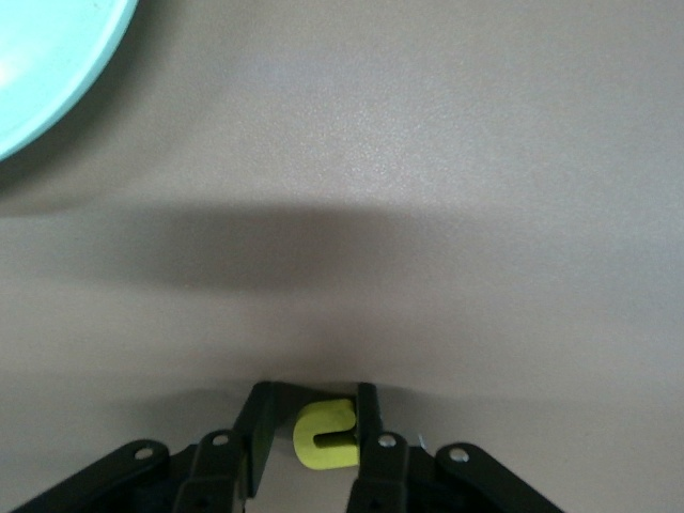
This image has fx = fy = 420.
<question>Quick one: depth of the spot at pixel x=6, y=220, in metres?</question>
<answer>0.148 m or so.</answer>
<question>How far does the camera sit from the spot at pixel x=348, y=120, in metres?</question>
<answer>About 0.144 m from the camera.</answer>
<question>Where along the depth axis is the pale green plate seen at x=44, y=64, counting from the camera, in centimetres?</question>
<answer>Looks like 13.1 cm.</answer>
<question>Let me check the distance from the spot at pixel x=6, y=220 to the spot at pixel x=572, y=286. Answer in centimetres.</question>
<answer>approx 20.8 cm</answer>
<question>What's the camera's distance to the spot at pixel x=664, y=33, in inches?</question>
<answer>Somewhere near 5.5 in.</answer>
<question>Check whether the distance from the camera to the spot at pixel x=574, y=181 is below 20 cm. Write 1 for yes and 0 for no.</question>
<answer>1</answer>
